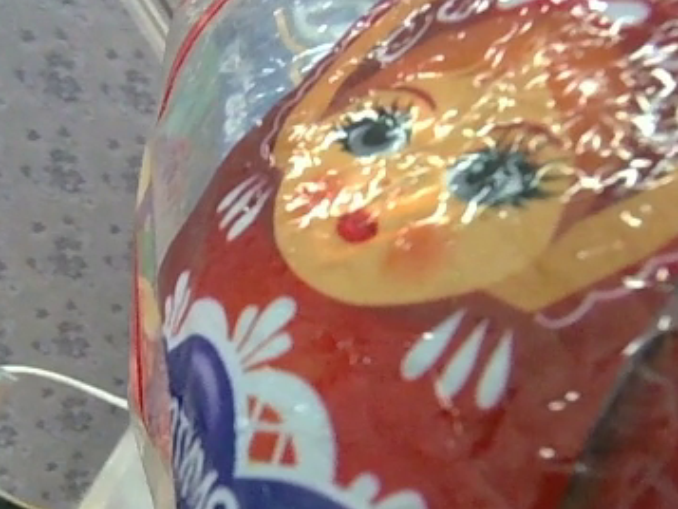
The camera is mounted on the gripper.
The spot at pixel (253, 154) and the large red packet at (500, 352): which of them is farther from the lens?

spot at pixel (253, 154)

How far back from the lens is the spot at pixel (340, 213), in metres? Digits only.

0.072

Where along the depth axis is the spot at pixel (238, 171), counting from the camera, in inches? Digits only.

3.3

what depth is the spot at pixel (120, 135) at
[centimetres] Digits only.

77.3

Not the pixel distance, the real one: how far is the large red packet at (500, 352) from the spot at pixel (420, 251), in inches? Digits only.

0.5

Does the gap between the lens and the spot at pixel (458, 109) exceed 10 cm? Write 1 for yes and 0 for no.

0

